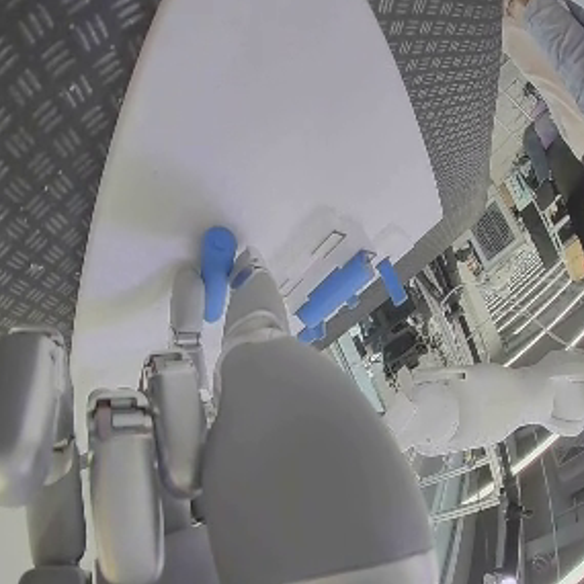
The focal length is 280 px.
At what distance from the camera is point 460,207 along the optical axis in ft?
1.258

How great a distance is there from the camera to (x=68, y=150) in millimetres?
57

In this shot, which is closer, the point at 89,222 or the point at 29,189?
the point at 29,189

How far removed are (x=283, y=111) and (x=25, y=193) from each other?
0.276 feet

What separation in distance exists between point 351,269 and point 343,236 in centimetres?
3.0

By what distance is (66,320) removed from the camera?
0.316ft

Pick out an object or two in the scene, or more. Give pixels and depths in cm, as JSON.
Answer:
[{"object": "peg", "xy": [218, 259], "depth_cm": 11.3}]

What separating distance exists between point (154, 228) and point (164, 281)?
0.102 feet

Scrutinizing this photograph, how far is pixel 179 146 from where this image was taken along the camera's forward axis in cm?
7.7

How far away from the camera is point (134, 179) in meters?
0.074

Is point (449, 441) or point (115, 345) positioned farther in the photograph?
point (449, 441)

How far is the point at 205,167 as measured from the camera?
89 mm

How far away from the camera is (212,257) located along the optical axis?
4.42 inches

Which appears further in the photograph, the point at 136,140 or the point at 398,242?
the point at 398,242

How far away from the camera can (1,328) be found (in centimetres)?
7.1

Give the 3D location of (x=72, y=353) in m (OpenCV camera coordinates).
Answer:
(-0.113, 0.022, 0.111)

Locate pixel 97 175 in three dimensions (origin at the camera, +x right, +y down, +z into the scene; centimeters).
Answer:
(-5.6, -3.1, 6.8)

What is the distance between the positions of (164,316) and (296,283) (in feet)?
0.278
